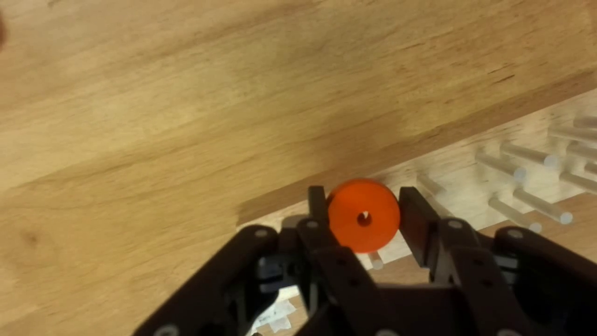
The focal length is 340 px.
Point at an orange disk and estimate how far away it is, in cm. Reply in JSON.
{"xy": [364, 210], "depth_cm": 16.1}
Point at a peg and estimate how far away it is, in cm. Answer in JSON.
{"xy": [542, 206], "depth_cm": 17.2}
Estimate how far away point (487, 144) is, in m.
0.185
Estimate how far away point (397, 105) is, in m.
0.191
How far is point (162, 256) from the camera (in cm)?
21.1
